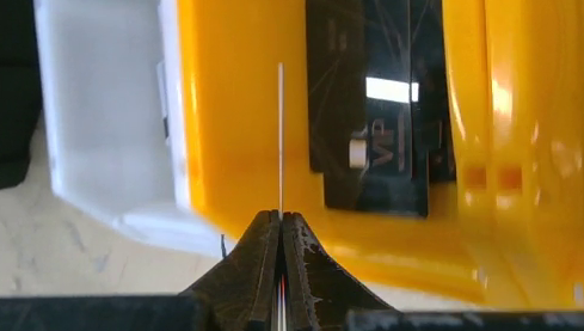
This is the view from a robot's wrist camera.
> Taking depth into account, what's the distance between the spot at (581,261) and the spot at (4,126)?
41.7 cm
> distance from camera to the spot at (111,115)?
30.7 cm
> Now determine: the spot at (245,2) or the spot at (502,190), which is farther from the camera?
the spot at (245,2)
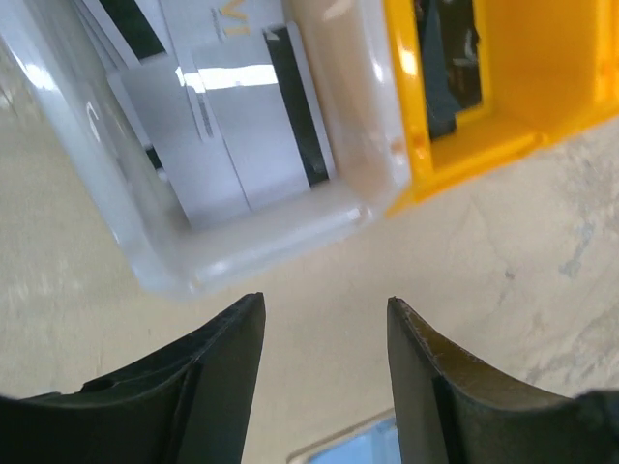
> Taking depth into account, what's the distance between the spot at (460,236) and the spot at (488,79)?
11.4 cm
> distance from camera to the spot at (21,381)?
24.2 cm
> Now determine: the spot at (513,271) or the spot at (575,379), which is farther from the camera?
the spot at (575,379)
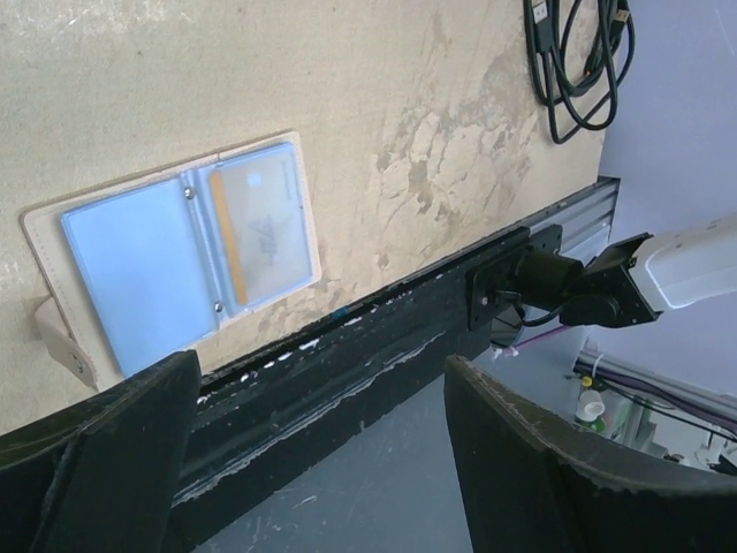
> Taking depth into account, what's the distance between the spot at (129,51) and the spot at (704,204)?
72.5 cm
> distance from camera to the spot at (327,39)?
30.5 cm
> Now determine: the spot at (36,84) or the spot at (608,303), which is farther from the camera?
the spot at (608,303)
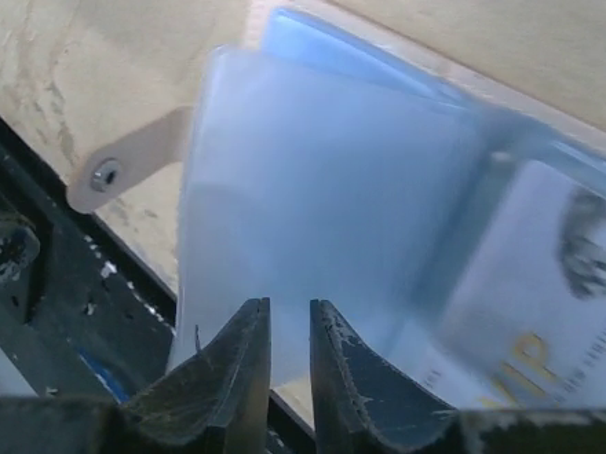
> Taking depth into account, what's the distance between the spot at (294,390) and the spot at (492,303)?
8.8 cm
> distance from camera to the spot at (131,351)?
26.1 cm
> Now determine: the spot at (492,303) or the spot at (116,370), which is farther from the camera?
the spot at (116,370)
